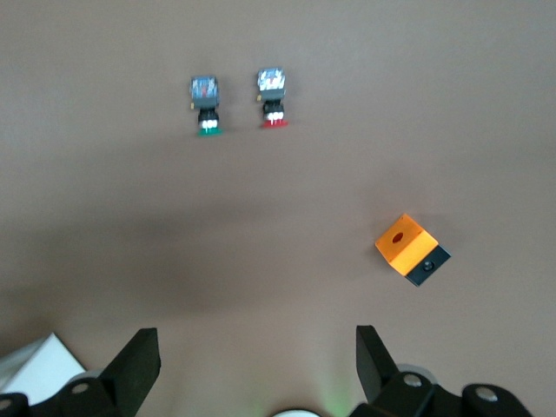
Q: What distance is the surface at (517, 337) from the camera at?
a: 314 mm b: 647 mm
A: b
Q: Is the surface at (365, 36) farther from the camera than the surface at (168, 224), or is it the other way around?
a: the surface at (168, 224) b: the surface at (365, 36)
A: a
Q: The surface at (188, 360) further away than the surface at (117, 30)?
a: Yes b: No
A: a
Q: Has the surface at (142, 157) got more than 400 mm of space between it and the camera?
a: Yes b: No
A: a
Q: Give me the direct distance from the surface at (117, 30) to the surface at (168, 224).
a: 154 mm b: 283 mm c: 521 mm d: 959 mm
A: b
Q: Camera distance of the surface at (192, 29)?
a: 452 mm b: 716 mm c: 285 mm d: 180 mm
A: a
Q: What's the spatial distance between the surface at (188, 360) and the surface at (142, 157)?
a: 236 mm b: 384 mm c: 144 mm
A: b
